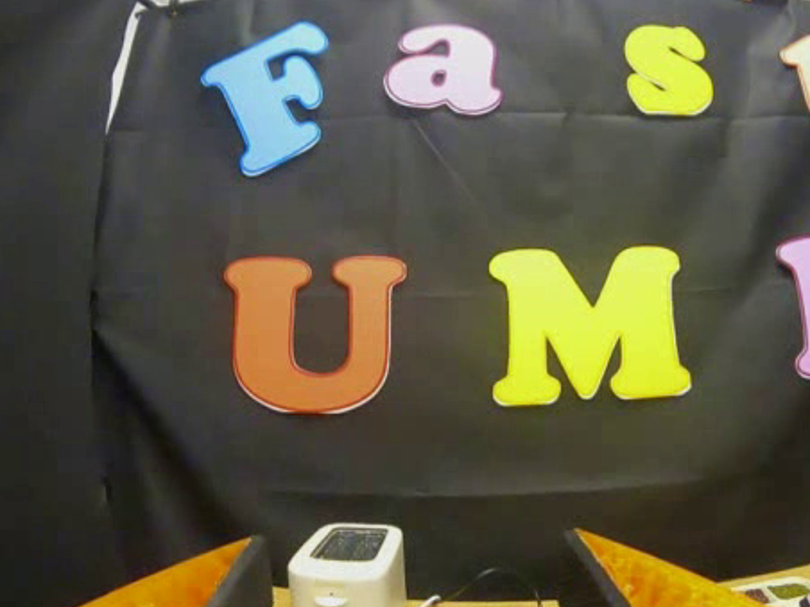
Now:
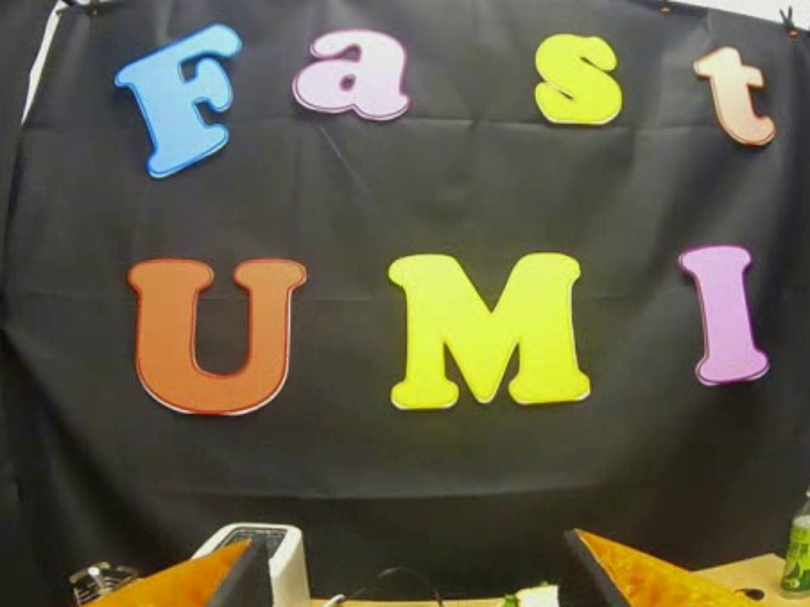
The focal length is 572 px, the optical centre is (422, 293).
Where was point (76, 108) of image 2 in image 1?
[162, 108]
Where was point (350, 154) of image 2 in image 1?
[445, 150]
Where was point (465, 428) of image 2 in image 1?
[567, 425]
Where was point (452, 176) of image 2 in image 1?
[550, 170]
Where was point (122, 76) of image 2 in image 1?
[209, 75]
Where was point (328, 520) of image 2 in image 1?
[429, 519]
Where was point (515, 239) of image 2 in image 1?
[615, 232]
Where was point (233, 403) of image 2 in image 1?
[333, 402]
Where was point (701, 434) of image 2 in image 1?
[803, 428]
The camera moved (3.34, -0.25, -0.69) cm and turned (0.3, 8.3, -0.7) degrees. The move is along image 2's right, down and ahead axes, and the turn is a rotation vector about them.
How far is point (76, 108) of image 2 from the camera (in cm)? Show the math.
In image 1: (162, 108)
Lens distortion: too large to triangulate
Estimated depth ≈ 100.3 cm
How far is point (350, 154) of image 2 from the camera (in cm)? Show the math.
In image 1: (445, 150)
Lens distortion: too large to triangulate
Estimated depth ≈ 100.6 cm
